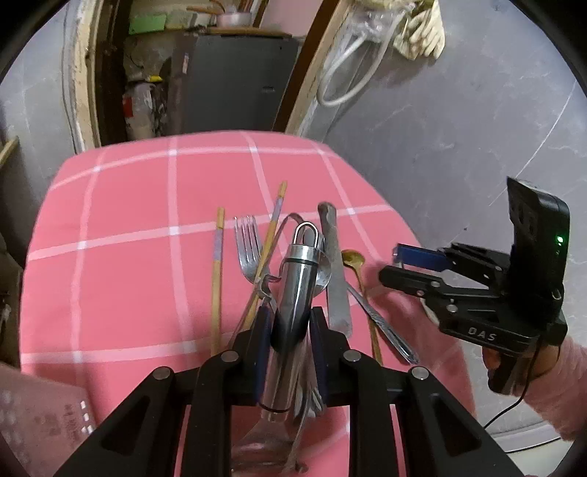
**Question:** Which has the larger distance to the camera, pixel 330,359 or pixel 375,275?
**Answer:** Of pixel 330,359 and pixel 375,275, the one farther from the camera is pixel 375,275.

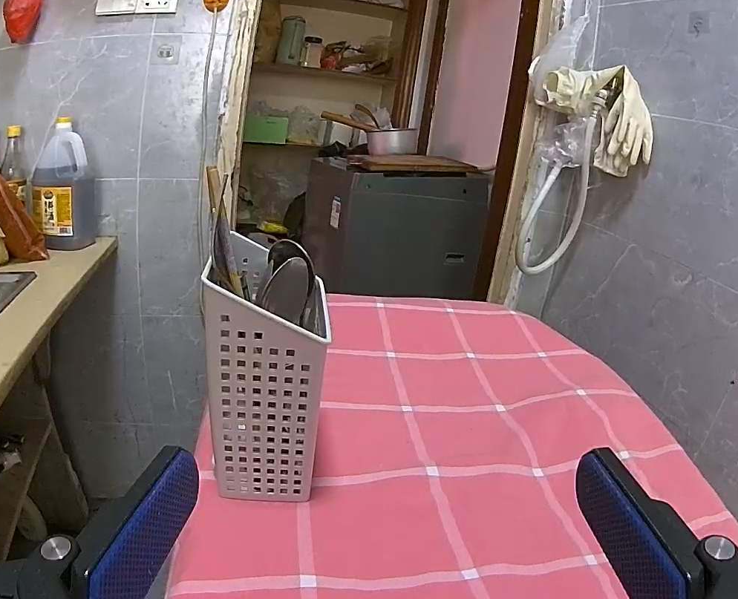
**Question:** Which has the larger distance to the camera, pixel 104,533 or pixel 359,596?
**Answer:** Of pixel 104,533 and pixel 359,596, the one farther from the camera is pixel 359,596.

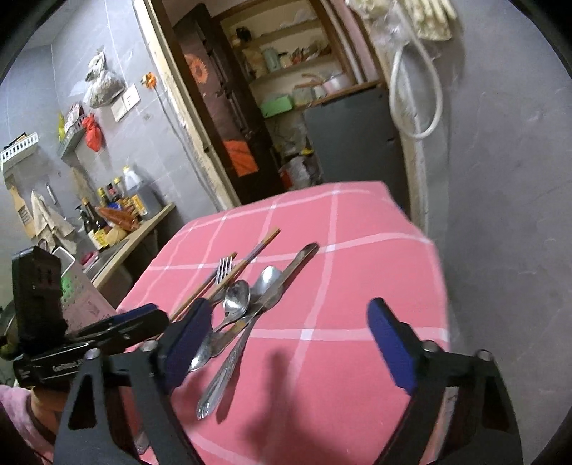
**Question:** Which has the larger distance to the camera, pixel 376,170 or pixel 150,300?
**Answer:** Of pixel 376,170 and pixel 150,300, the one farther from the camera is pixel 376,170.

